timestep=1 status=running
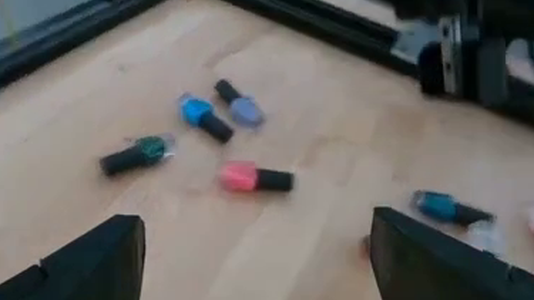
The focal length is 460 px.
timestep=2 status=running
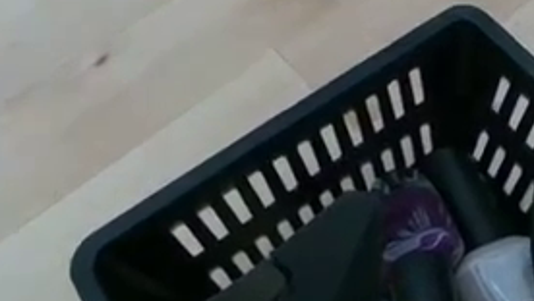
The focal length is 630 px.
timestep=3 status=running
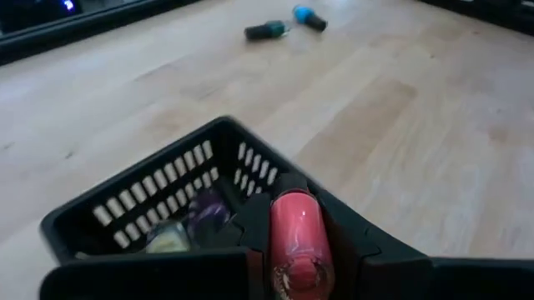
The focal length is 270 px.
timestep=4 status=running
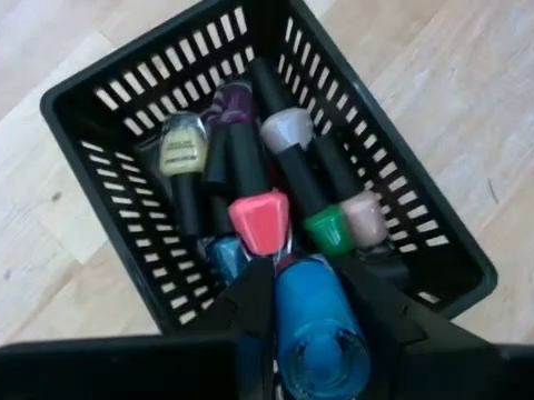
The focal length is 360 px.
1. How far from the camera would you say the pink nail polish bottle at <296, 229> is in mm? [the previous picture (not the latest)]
about 75 millimeters
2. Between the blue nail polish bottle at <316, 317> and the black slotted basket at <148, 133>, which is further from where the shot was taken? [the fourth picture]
the black slotted basket
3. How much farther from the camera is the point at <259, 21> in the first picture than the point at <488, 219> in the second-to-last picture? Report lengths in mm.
390 millimeters
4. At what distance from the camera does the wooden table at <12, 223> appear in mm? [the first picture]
about 292 millimeters
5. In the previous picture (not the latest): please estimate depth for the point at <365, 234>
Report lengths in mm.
about 69 millimeters
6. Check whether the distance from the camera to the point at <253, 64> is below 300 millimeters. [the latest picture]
yes
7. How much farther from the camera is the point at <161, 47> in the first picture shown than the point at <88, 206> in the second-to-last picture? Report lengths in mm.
363 millimeters
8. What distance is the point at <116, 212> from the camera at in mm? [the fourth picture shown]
about 141 millimeters
